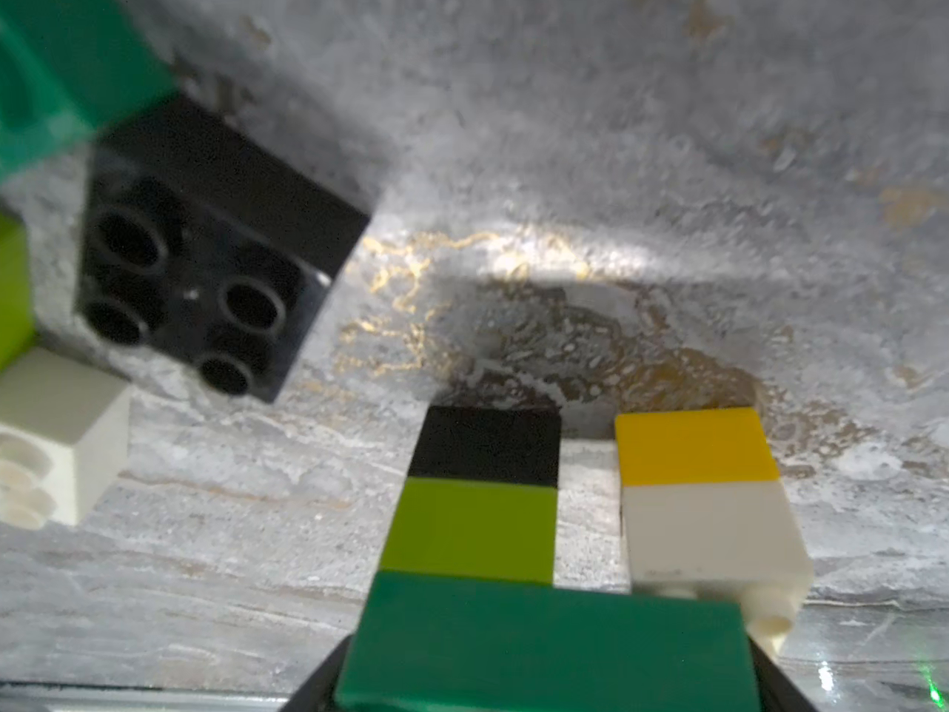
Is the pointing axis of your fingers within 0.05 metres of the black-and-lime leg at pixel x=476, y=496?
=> yes
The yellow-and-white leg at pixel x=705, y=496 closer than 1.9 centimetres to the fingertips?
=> no
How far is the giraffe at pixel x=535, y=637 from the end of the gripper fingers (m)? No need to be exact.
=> Roughly 0.02 metres.
